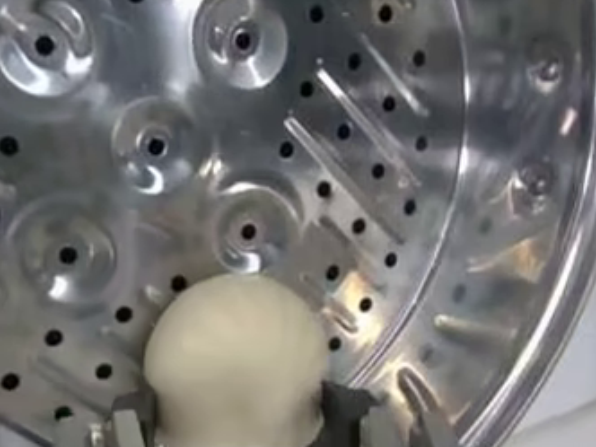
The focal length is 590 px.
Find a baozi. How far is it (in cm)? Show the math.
Location: (236, 361)
Endpoints: (144, 367), (327, 367)
Span in the image = 327 - 144 = 183 px
Real span ≈ 7.3 cm
Distance from the camera = focal length × real span / span in the image = 590 × 7.3 / 183 = 23.5 cm
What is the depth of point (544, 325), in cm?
21.6
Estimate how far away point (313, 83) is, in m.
0.236
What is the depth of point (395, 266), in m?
0.268
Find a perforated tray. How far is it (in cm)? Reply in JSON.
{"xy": [85, 160], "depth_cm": 21.1}
